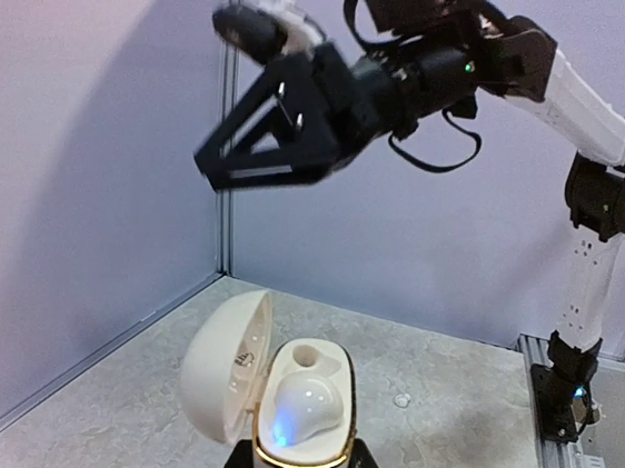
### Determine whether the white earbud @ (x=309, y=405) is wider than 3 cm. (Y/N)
N.

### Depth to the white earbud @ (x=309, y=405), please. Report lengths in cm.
Approx. 7 cm.

